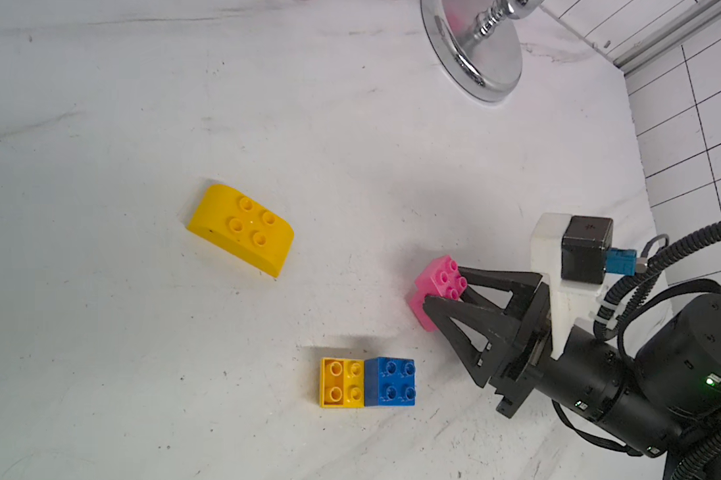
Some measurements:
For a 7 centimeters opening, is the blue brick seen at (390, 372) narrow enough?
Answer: Yes.
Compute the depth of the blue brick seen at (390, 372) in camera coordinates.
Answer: Approximately 31.1 centimeters.
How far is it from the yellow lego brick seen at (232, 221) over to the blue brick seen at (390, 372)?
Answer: Looks like 14.0 centimeters.
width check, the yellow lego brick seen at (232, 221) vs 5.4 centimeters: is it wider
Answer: No.
